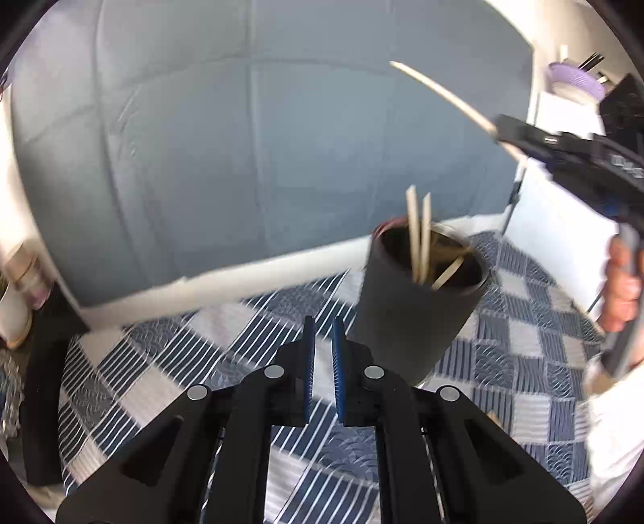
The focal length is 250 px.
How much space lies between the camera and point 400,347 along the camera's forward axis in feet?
0.632

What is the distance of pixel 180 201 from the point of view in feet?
0.949

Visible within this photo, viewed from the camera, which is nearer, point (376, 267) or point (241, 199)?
point (376, 267)

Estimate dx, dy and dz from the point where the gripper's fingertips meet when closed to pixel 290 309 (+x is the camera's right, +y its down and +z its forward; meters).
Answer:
(-0.042, 0.029, 0.206)

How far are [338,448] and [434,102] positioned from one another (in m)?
0.529

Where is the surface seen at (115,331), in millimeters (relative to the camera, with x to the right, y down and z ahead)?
(-310, 103, 268)

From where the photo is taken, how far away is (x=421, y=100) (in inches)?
13.15

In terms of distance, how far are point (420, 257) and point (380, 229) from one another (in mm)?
56

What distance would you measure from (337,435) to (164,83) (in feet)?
1.422

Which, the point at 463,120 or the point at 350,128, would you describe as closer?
the point at 350,128

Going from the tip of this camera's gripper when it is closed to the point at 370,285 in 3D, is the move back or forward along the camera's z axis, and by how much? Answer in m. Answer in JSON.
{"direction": "forward", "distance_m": 0.063}

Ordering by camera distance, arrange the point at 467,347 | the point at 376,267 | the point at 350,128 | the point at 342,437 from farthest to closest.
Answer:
the point at 350,128 → the point at 467,347 → the point at 342,437 → the point at 376,267

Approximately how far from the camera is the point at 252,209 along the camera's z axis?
345mm

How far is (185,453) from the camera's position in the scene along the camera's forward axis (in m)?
0.040

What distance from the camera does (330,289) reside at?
372 millimetres

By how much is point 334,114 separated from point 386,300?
10.54 inches

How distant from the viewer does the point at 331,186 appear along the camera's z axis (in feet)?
1.232

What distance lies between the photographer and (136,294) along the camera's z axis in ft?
1.095

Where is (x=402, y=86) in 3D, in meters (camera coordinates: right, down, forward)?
(0.130, -0.280, 0.308)

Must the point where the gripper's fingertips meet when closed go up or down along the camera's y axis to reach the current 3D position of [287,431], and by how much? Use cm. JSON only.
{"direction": "down", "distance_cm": 13.5}

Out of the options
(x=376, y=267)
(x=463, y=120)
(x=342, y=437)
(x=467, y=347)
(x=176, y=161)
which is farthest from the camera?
(x=463, y=120)

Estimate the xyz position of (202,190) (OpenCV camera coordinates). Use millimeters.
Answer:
(-159, -96, 295)

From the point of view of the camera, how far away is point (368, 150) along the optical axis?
359 millimetres

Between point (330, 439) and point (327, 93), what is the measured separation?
413mm

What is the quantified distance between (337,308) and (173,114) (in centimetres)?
33.7

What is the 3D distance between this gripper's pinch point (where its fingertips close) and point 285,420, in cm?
6.8
